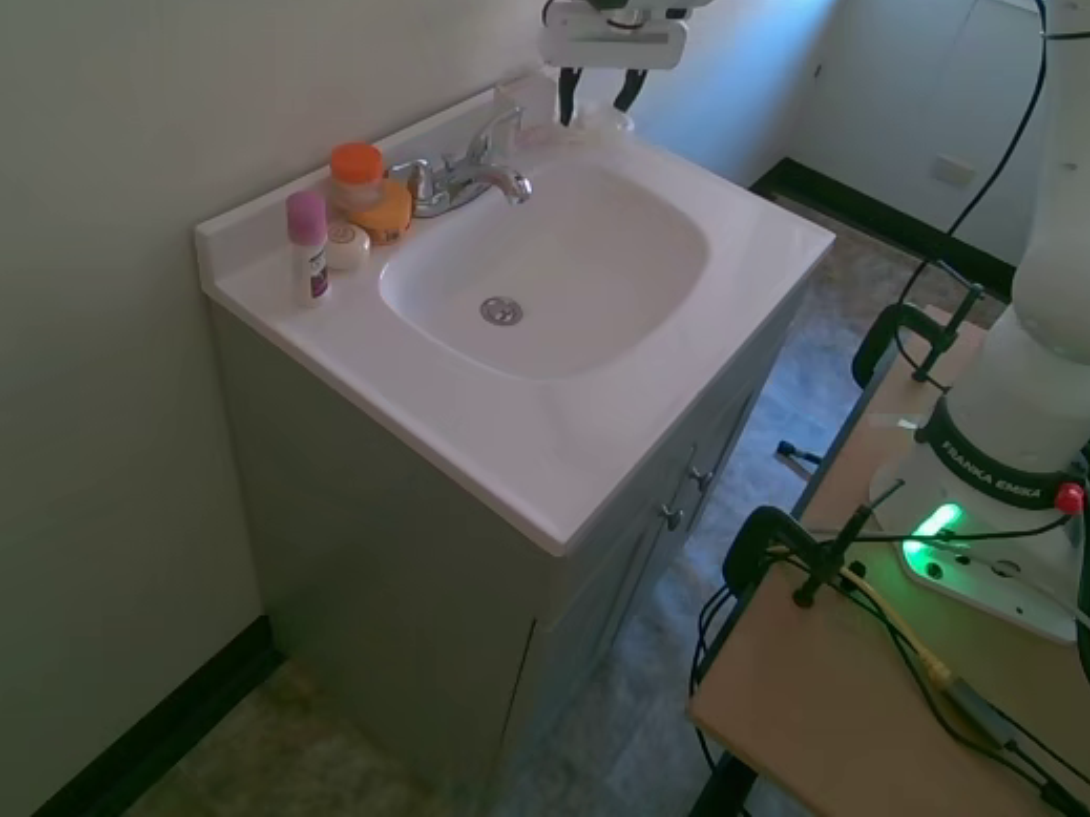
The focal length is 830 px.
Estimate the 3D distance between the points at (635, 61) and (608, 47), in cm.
4.9
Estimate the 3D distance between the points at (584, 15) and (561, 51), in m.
0.053
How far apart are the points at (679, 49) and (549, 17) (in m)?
0.188
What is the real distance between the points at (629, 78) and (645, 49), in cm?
4.9
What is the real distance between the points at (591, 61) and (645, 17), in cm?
9.1
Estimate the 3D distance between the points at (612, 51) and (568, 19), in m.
0.082
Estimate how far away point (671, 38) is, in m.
1.087
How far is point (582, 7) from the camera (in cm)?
103.3
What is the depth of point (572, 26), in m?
1.033
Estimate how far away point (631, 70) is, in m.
1.116
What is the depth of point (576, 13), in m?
1.024
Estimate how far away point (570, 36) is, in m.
1.046
